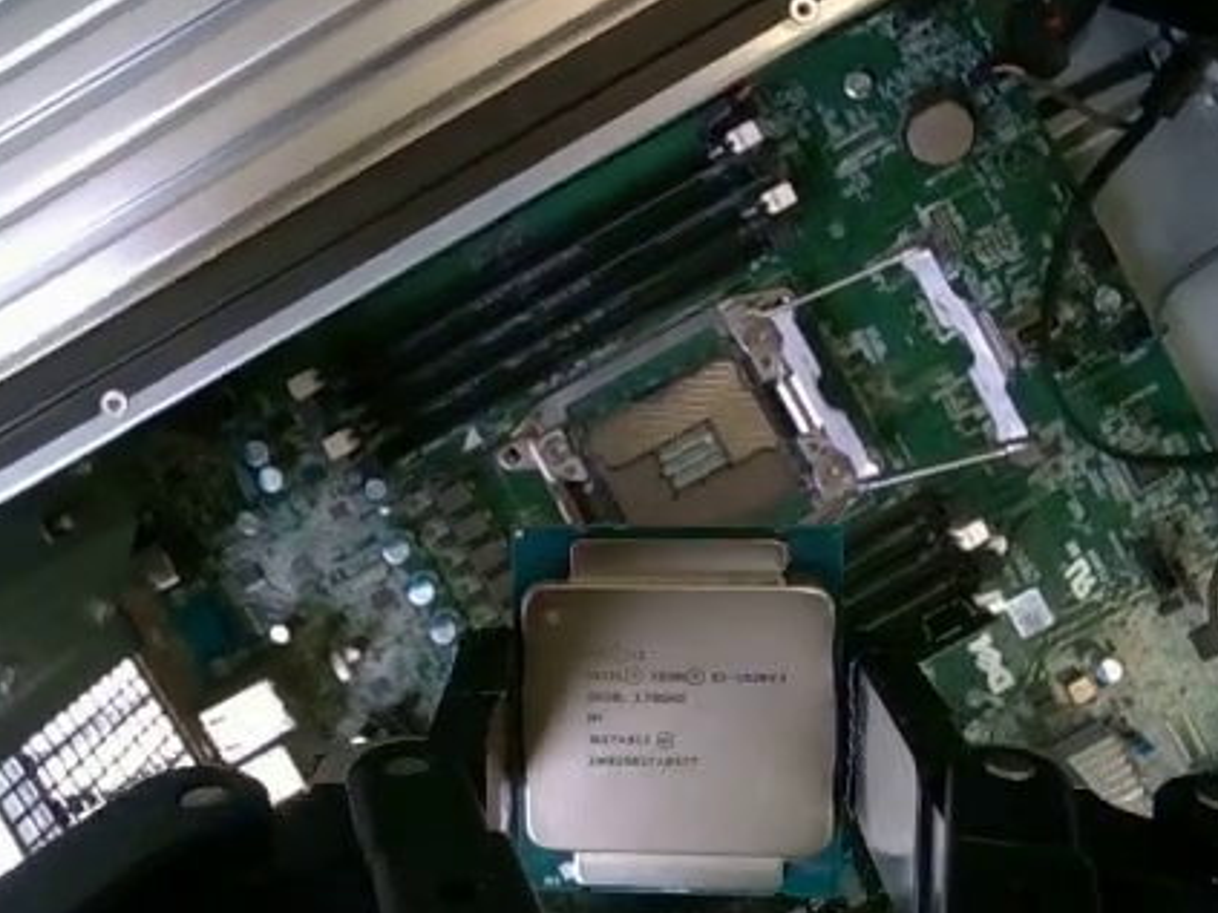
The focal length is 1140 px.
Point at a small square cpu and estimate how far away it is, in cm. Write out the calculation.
Pixel: (678, 721)
Edges: (679, 537), (679, 888)
Apparent size = 888 - 537 = 351 px
True size: about 4.3 cm
Distance = focal length * true size / apparent size = 1140 * 4.3 / 351 = 14.0 cm
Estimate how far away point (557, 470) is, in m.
0.346
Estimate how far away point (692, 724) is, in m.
0.139
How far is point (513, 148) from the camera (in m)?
0.193
